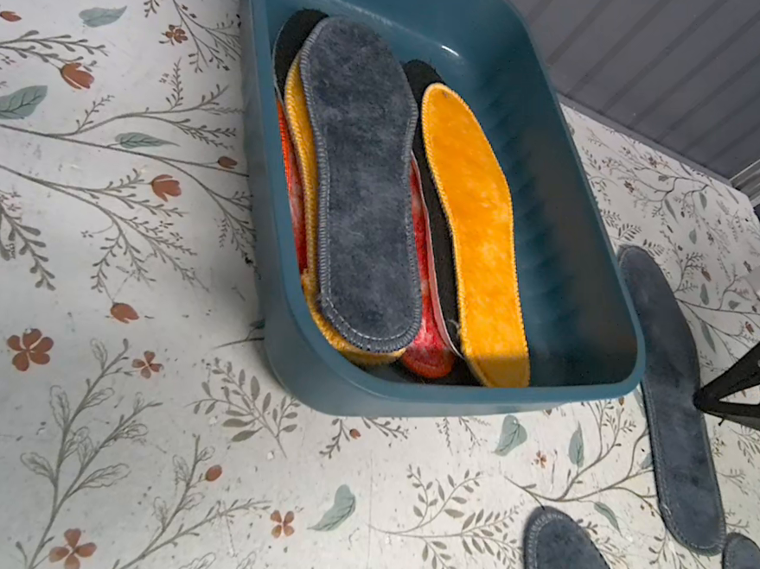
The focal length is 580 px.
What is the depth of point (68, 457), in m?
0.232
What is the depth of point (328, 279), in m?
0.292
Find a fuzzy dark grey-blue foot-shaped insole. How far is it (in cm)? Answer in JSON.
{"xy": [688, 487], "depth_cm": 44.3}
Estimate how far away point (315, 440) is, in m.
0.293
